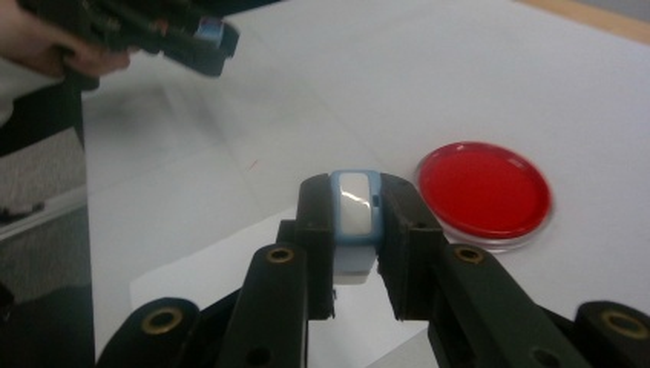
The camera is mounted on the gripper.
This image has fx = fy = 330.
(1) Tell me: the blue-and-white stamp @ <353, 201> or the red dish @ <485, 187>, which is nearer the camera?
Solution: The blue-and-white stamp, it seems.
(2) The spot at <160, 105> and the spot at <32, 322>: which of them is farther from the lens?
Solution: The more distant is the spot at <160, 105>.
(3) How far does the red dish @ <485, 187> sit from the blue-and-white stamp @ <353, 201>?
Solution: Just about 139 mm.
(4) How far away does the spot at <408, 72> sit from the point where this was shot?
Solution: It's 314 mm away.
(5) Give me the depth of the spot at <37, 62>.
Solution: Roughly 237 mm from the viewpoint.
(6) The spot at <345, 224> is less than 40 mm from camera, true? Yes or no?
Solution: No
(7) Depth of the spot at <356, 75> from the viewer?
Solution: I'd say 319 mm.
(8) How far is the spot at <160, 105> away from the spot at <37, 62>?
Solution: It's about 92 mm.
